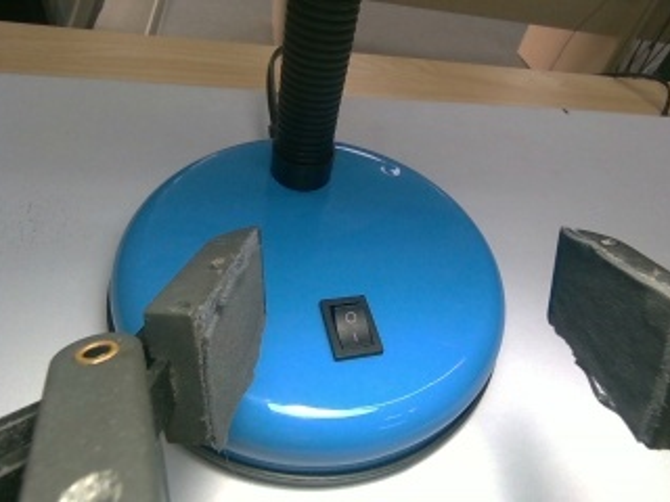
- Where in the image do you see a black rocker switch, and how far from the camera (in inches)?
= (352,325), 5.5 inches
